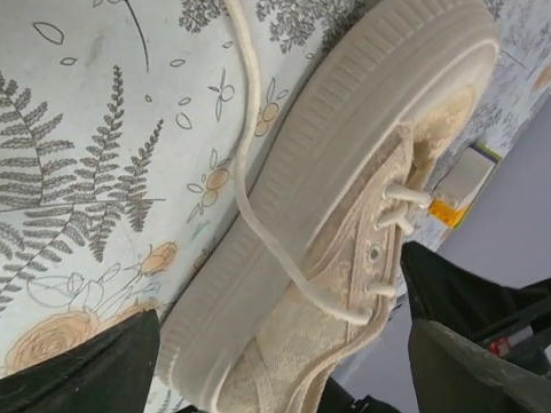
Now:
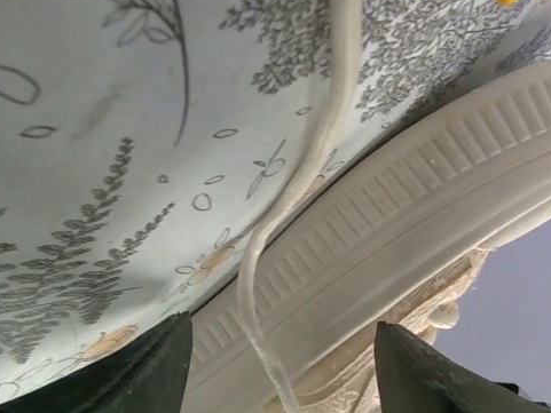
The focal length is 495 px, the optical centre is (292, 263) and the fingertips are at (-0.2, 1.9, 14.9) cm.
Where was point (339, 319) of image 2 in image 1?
[316, 206]
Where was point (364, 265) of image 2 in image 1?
[323, 160]
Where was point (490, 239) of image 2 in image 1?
[408, 113]
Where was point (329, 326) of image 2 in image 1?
[312, 213]
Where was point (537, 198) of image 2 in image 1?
[432, 73]
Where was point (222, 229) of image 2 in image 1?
[210, 149]
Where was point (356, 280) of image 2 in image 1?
[320, 173]
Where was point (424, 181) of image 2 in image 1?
[346, 86]
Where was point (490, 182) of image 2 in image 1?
[392, 72]
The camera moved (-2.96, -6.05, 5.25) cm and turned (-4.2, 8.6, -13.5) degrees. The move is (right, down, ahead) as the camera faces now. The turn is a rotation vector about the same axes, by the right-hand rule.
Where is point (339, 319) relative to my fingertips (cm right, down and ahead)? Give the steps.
In image 1: (316, 206)
Lens distortion: small
With the camera's turn undone = (316, 206) rotated by (4.2, -8.6, 13.5) degrees = (259, 167)
Disparity in y = 167 - 319 = -152 px
Pixels from centre = 167 - 263 = -96 px
Depth = (focal length * move down - pixels from centre * move ahead) / disparity = (495 * (-6.05) - (-96) * 5.25) / (-152) = (-2994.75 - (-504)) / (-152) = -2490.75 / (-152) = 16.4 cm
Right of the camera = (x - centre x) * depth / focal length = (339 - 292) * 16.4 / 495 = 1.6 cm
Down from the camera = (y - centre y) * depth / focal length = (319 - 263) * 16.4 / 495 = 1.9 cm
From the fingertips = (right, down, depth) - fingertips = (1.6, 1.9, 16.4) - (-0.2, 1.9, 14.9) = (1.8, 0.0, 1.5) cm
Between the fingers? maybe
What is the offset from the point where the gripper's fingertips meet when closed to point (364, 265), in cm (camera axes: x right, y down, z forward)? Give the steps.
In image 1: (323, 160)
Lens distortion: small
With the camera's turn undone = (323, 160) rotated by (4.2, -8.6, 13.5) degrees = (277, 124)
Disparity in y = 124 - 265 = -141 px
Pixels from centre = 124 - 263 = -139 px
Depth = (focal length * move down - pixels from centre * move ahead) / disparity = (495 * (-6.05) - (-139) * 5.25) / (-141) = (-2994.75 - (-729.75)) / (-141) = -2265 / (-141) = 16.1 cm
Right of the camera = (x - centre x) * depth / focal length = (364 - 292) * 16.1 / 495 = 2.3 cm
Down from the camera = (y - centre y) * depth / focal length = (265 - 263) * 16.1 / 495 = 0.1 cm
From the fingertips = (right, down, depth) - fingertips = (2.3, 0.1, 16.1) - (-0.2, 1.9, 14.9) = (2.5, -1.8, 1.2) cm
Between the fingers? no
